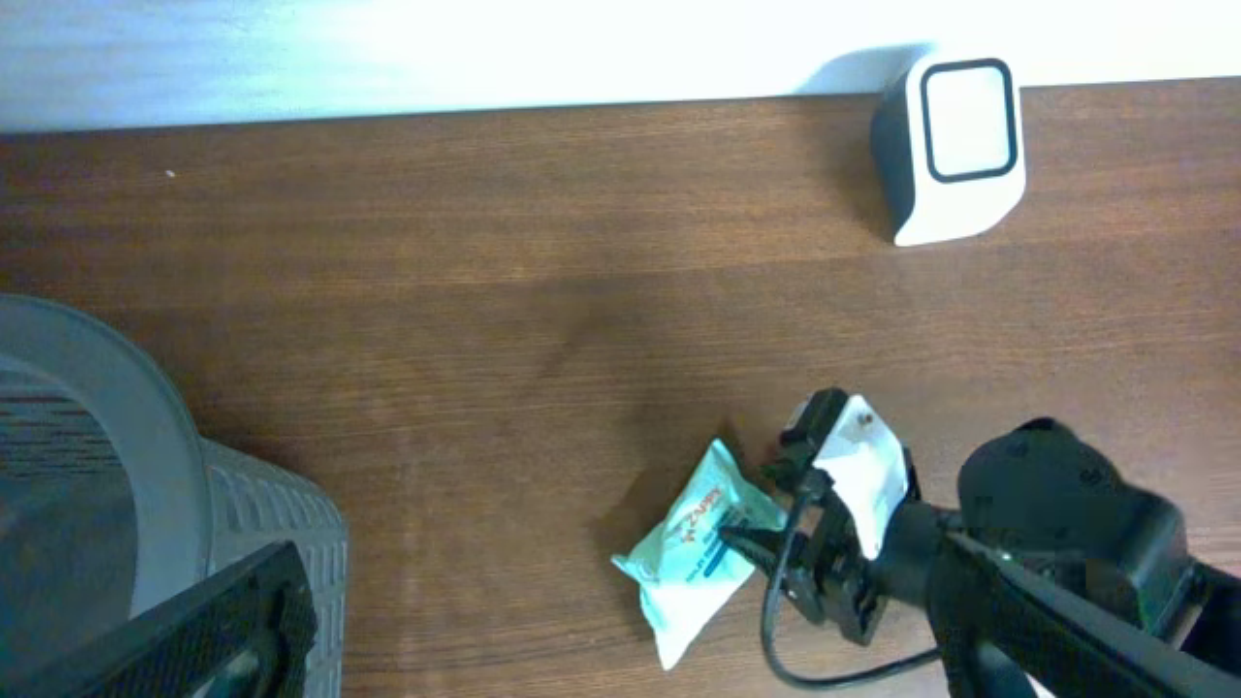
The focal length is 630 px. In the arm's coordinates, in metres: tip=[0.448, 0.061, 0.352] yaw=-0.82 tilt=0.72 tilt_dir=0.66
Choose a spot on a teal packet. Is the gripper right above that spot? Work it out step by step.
Teal packet: pixel (683, 565)
Where the gripper would land: (583, 530)
Error right in the image ≈ 0.067 m
Error up in the image ≈ -0.022 m
Image right, in the arm's axes = (cos(yaw), sin(yaw)) = (cos(-0.82), sin(-0.82)) = (0.682, -0.731)
Image up, in the arm's axes = (-sin(yaw), cos(yaw)) = (0.731, 0.682)
Move = error right · image right + error up · image up = 0.067 · (0.682, -0.731) + (-0.022) · (0.731, 0.682) = (0.030, -0.064) m
New position = tip + move = (0.448, 0.061) + (0.030, -0.064) = (0.478, -0.003) m
Length of the move = √(0.030² + (-0.064)²) = 0.071 m
Lined up (within 0.02 m)? 0.071 ≥ 0.02, so no
